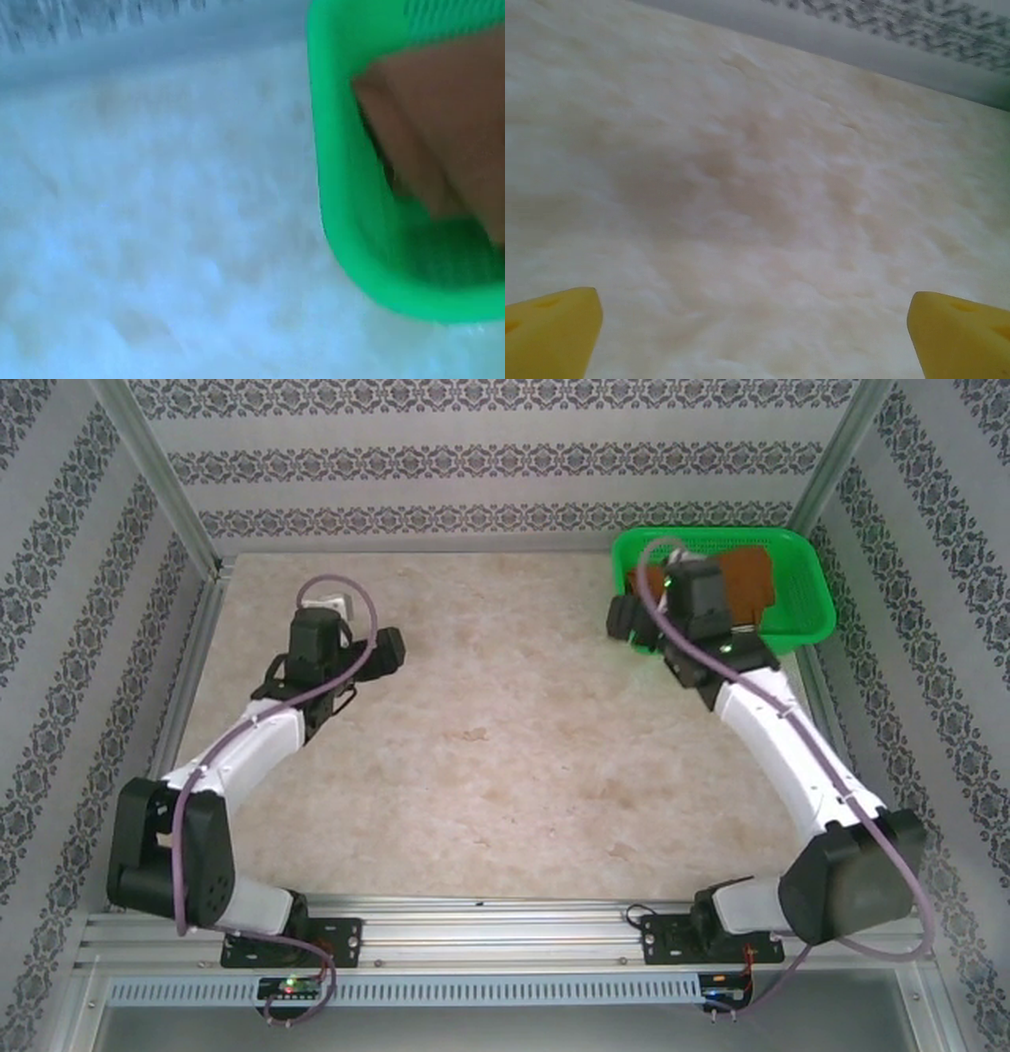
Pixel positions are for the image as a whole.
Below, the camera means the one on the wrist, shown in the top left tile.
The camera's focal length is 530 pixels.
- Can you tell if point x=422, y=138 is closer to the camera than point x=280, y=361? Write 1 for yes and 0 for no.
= 1
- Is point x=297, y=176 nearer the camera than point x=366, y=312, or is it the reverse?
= point x=366, y=312
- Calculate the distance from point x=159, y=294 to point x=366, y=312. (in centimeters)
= 15
